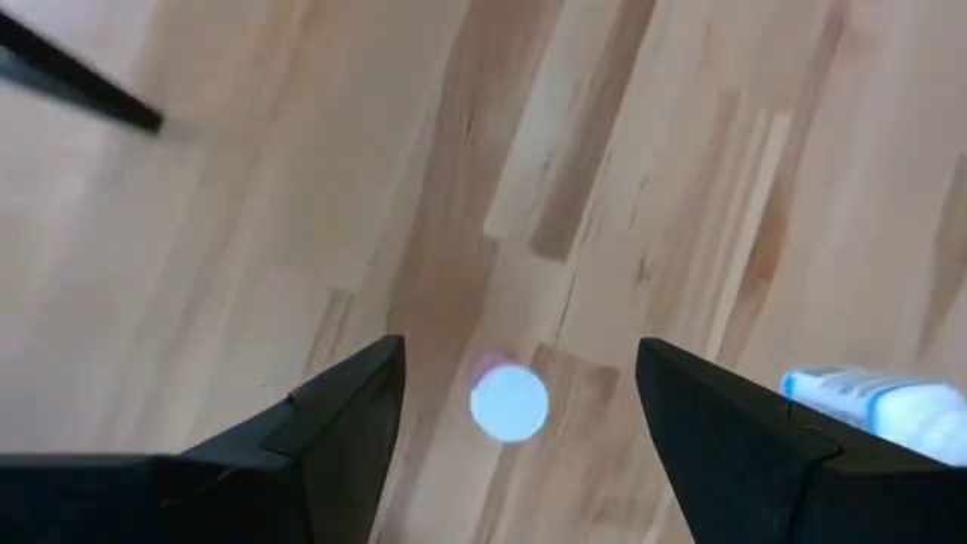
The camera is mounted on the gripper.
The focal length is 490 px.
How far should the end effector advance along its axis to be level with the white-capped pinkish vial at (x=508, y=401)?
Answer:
Around 5.3 centimetres to go.
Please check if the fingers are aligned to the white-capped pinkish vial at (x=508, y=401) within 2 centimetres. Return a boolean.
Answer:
false
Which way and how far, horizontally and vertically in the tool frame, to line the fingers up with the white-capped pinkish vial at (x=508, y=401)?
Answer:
It's 0.3 centimetres left and 4.6 centimetres down in the gripper's frame.
